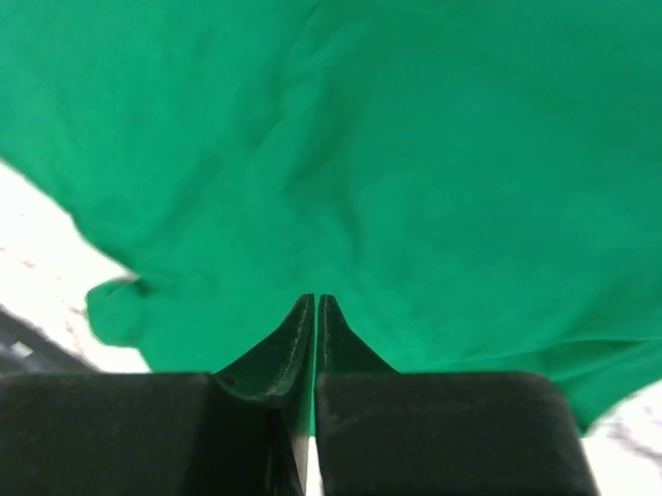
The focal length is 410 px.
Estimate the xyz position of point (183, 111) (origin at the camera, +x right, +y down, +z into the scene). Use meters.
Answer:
(-0.072, -0.067, 0.193)

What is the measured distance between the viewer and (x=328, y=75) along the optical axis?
0.166m

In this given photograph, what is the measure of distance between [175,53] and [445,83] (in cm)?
11.8

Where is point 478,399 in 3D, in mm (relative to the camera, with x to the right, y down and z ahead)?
(12, 12, 33)

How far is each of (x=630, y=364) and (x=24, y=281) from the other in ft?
1.323

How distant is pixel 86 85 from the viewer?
0.200 m

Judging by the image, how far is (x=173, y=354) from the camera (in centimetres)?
30.6

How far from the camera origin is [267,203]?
20.9 cm

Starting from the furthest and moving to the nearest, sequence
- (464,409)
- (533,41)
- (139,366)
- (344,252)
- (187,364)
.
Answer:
(139,366) > (187,364) > (344,252) > (533,41) > (464,409)

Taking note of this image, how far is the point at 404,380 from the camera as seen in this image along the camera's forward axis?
1.33 inches

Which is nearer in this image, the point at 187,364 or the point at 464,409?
the point at 464,409

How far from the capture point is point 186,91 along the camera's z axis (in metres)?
0.187

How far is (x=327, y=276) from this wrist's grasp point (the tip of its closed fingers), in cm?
7.5

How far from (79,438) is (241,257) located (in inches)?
8.11

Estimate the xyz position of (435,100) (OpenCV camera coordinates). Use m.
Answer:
(0.040, -0.059, 0.160)

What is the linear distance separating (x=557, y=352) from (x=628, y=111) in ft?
0.397

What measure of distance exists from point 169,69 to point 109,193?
3.54 inches

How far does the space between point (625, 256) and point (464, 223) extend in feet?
0.223

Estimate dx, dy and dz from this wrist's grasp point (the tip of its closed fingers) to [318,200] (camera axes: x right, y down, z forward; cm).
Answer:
(-0.2, -4.4, 5.1)

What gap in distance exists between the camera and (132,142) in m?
0.211

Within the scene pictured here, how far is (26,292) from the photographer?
0.318m

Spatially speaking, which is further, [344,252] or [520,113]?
[344,252]

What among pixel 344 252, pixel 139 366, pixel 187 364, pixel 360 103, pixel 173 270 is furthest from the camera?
pixel 139 366

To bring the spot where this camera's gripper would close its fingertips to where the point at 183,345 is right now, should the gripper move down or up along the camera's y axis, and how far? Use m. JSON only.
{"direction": "down", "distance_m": 0.050}

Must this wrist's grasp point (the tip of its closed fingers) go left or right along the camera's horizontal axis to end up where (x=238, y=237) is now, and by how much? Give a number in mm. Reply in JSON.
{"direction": "left", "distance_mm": 47}

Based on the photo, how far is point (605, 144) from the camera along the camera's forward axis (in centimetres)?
15.1

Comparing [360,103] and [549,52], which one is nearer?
[549,52]
